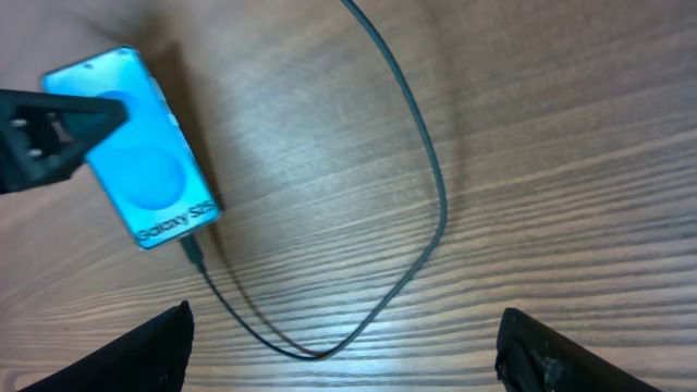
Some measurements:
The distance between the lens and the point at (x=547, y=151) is 18.6 centimetres.
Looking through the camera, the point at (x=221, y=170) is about 28.4 centimetres away.
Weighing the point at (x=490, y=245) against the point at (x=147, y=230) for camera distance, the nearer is the point at (x=490, y=245).
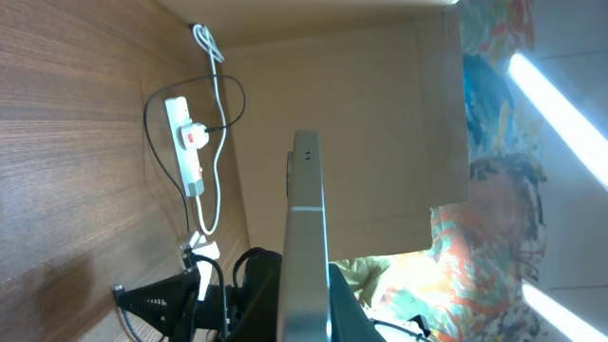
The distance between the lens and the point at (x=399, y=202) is 107.3 centimetres.
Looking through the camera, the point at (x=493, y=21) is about 237.7 centimetres away.
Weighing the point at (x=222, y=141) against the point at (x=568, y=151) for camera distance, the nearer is the point at (x=222, y=141).
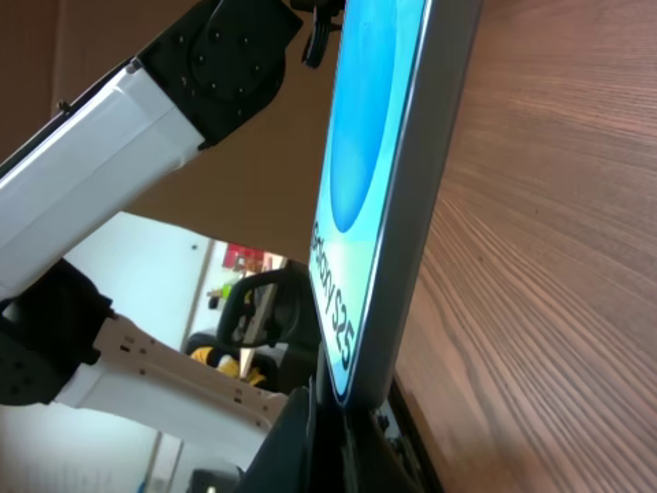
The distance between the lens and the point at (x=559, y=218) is 37.7 centimetres.
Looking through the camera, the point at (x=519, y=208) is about 42.8 centimetres away.
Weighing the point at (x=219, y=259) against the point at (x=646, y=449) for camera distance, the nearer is the point at (x=646, y=449).
